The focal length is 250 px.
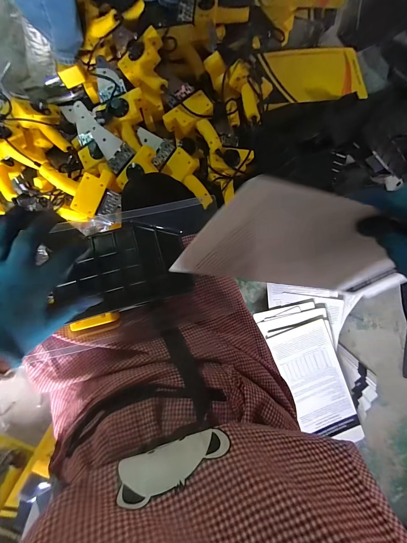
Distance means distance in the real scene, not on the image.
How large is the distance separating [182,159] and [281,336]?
567 mm

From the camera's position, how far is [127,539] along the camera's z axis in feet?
0.522

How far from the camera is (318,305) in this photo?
2.404 feet

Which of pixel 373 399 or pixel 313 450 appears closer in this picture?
pixel 313 450

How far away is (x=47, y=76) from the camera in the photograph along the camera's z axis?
0.715 metres

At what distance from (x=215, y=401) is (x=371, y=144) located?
823 millimetres

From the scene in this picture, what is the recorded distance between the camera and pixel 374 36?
80.3 centimetres

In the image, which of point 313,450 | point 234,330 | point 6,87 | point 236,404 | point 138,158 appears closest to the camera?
point 313,450

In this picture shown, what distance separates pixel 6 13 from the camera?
2.648 ft

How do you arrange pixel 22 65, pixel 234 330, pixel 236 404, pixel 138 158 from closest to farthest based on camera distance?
pixel 236 404, pixel 234 330, pixel 138 158, pixel 22 65

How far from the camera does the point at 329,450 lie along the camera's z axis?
21.8cm

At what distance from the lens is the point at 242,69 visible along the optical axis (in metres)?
0.622

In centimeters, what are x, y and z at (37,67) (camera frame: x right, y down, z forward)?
(-49.1, -60.1, 72.8)

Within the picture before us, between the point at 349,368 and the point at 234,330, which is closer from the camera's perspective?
the point at 234,330

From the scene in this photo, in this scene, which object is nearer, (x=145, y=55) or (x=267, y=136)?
(x=145, y=55)

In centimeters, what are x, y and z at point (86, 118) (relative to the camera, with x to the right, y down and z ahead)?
(-32.5, -42.6, 68.8)

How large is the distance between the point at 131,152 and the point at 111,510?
2.175ft

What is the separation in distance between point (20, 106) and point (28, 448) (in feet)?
3.251

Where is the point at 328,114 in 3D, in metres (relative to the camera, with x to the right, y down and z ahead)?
(0.367, -0.459, 0.722)

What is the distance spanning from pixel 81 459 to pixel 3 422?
28.28 inches

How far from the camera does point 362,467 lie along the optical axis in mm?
202

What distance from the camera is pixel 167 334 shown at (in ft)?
1.200

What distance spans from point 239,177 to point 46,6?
0.635 metres
